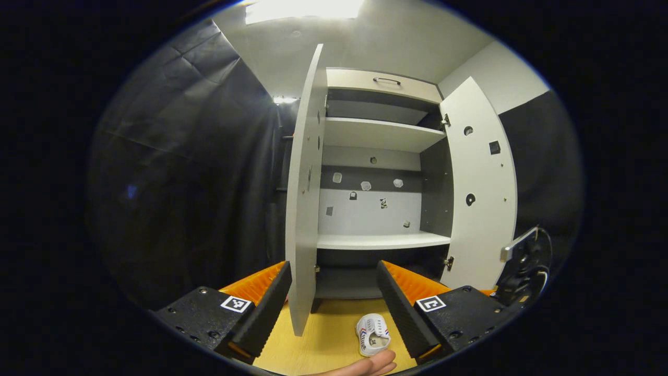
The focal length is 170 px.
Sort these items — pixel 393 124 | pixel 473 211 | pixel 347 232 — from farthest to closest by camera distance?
pixel 347 232 > pixel 393 124 > pixel 473 211

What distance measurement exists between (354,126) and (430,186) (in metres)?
0.10

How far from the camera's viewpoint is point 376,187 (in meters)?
0.16

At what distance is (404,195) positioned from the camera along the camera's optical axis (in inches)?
6.31

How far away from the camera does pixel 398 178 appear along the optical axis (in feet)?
0.53

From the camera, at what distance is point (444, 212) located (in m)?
0.12

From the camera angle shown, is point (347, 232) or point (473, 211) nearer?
point (473, 211)

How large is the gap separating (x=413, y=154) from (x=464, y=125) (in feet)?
0.27

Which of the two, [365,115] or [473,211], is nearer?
[473,211]

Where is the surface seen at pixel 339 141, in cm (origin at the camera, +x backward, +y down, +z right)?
(-15.4, -5.3, 0.5)

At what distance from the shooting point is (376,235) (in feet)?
0.50

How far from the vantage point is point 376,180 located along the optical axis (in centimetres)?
16.1

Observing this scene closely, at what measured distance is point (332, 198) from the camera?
0.16m

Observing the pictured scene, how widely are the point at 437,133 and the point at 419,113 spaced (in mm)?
46

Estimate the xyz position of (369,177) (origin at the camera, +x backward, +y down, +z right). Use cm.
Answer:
(-16.1, -1.5, 3.5)

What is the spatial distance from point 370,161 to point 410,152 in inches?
1.98

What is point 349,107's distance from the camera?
0.477 ft

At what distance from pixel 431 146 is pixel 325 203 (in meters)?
0.12

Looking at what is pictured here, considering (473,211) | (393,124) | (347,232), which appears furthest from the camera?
(347,232)

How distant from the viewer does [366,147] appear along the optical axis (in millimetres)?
165

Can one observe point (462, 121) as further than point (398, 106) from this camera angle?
No

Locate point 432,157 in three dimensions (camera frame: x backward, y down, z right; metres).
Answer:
(-0.138, -0.036, 0.096)

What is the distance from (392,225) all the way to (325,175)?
0.09 meters
